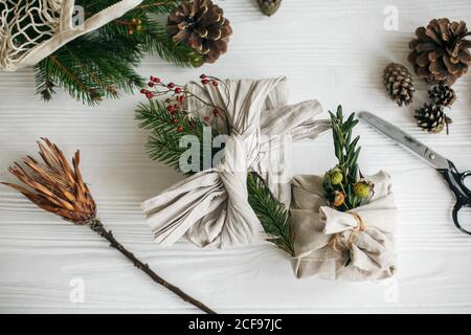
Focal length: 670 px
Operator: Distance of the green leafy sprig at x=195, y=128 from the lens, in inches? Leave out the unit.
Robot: 28.2
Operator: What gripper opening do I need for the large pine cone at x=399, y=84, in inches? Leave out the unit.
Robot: 1.2
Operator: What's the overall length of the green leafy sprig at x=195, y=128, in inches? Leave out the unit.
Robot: 8.6
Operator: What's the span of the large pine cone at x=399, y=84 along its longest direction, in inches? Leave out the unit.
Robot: 2.0
